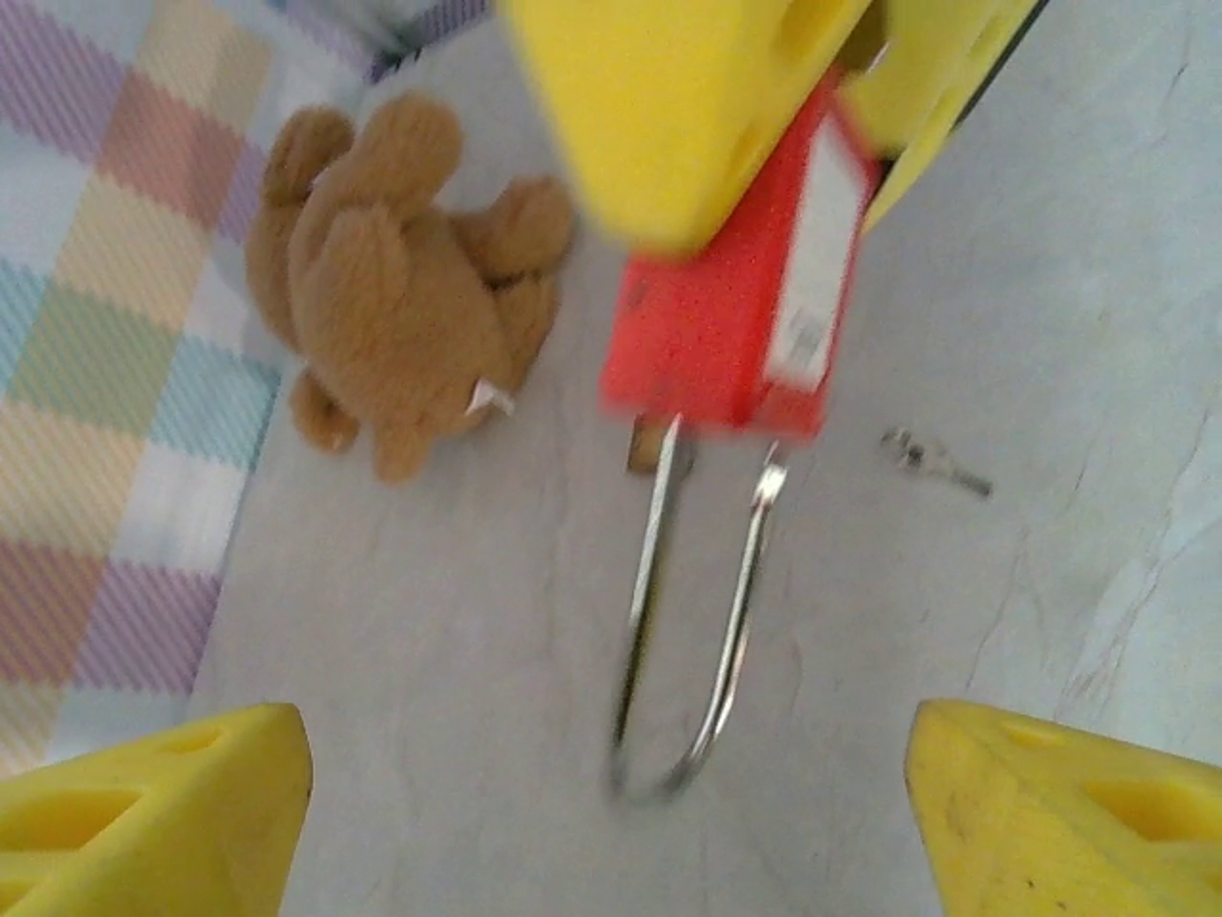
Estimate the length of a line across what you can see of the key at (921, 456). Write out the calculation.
Actual size ≈ 4.2 cm
Edges: (882, 439), (992, 488)
Size in pixels = √((992 - 882)² + (488 - 439)²) = 120 px
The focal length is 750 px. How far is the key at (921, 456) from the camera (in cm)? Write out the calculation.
Depth = focal length · actual size / size in pixels = 750 · 4.2 / 120 = 26.2 cm
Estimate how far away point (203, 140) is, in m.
0.592
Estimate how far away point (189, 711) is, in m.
0.546
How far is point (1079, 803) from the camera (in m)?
0.065
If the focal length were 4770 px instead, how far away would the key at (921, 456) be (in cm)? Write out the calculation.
Depth = focal length · actual size / size in pixels = 4770 · 4.2 / 120 = 166.9 cm
